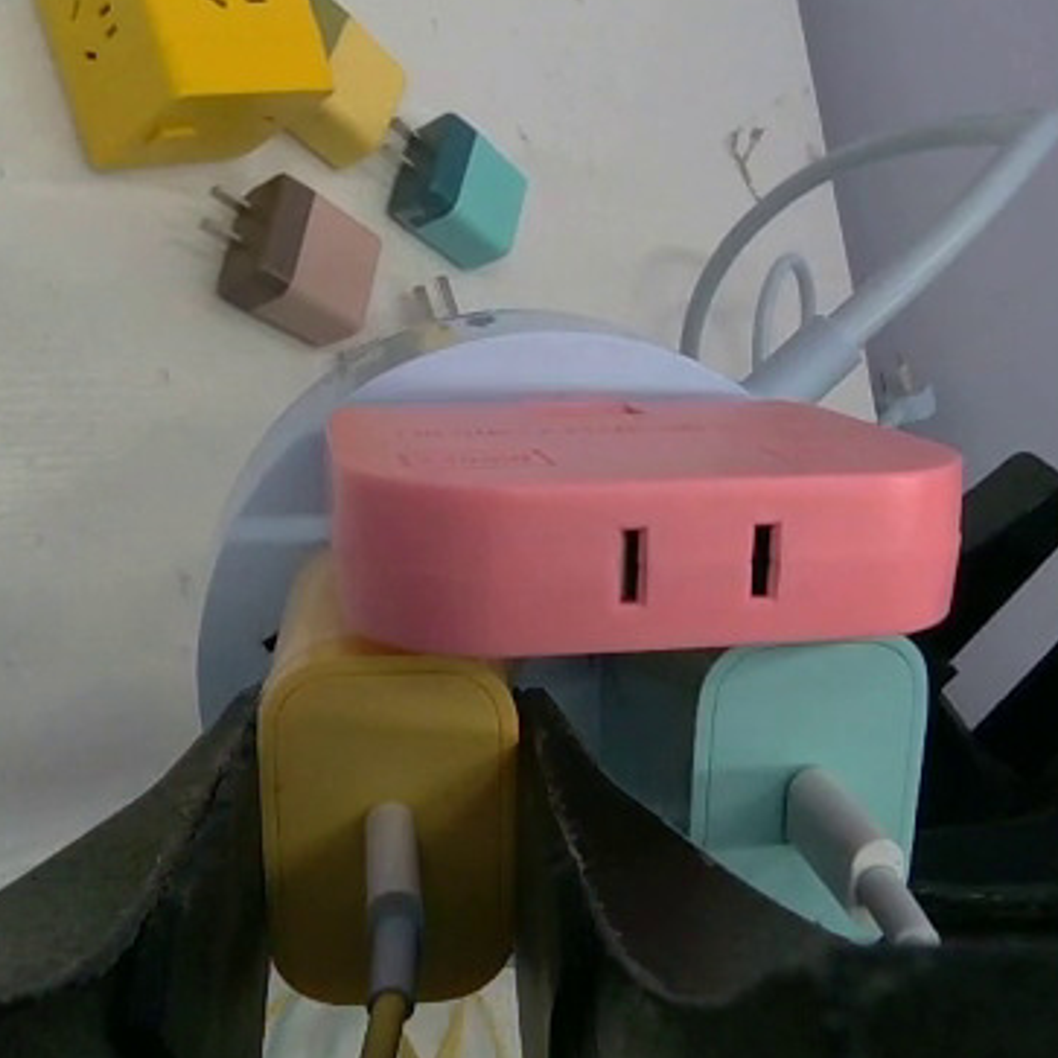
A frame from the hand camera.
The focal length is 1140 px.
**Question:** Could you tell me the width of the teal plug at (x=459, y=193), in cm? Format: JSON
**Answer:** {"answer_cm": 5.1}

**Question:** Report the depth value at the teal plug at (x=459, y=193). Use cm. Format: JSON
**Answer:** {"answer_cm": 41.8}

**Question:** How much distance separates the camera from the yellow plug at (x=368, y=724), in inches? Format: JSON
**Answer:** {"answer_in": 4.7}

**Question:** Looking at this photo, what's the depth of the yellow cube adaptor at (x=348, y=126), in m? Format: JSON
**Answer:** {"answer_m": 0.391}

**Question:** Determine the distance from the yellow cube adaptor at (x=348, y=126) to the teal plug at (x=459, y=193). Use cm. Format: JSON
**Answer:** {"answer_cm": 4.9}

